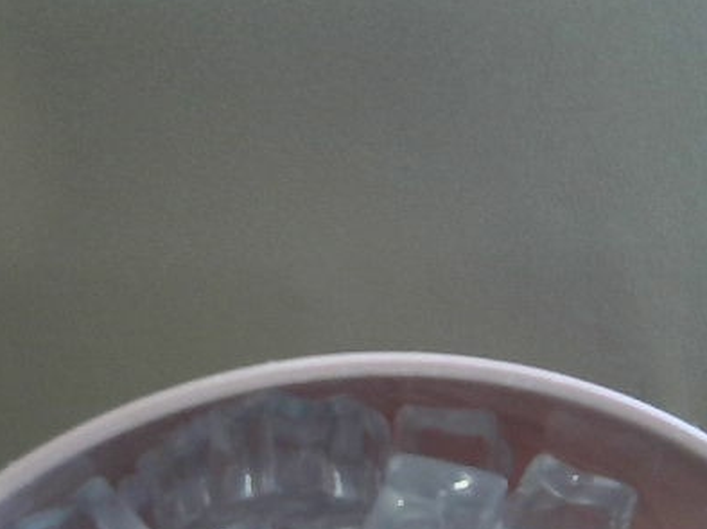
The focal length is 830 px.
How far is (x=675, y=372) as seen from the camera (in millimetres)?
230

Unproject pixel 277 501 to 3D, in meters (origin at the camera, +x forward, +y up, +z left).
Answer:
(0.160, -0.047, 0.015)

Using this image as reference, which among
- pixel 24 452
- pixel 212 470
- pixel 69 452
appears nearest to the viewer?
pixel 69 452

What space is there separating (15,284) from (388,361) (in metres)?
0.130

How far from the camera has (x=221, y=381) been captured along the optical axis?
0.120 metres

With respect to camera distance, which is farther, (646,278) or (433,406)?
(646,278)

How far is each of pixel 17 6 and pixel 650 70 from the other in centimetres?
16.6

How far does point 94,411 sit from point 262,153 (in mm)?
81

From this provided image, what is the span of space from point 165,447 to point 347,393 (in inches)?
1.49

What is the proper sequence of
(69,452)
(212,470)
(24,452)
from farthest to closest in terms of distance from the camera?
(24,452) → (212,470) → (69,452)

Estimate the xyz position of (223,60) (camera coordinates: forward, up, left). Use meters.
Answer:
(0.217, 0.053, 0.034)

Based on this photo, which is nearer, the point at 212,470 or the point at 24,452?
the point at 212,470

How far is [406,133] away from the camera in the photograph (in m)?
0.222

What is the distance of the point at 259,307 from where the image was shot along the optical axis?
21.9 centimetres

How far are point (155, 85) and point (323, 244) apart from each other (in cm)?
6.0

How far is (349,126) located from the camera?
0.221 metres

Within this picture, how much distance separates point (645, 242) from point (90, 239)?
14.8 cm

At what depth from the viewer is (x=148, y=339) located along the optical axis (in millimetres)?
216

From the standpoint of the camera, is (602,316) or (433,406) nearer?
(433,406)

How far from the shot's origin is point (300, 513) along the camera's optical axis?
0.527ft

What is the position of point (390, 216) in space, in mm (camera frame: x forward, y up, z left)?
(222, 13, -10)

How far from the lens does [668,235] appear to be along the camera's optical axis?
0.753ft

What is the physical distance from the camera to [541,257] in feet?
0.741
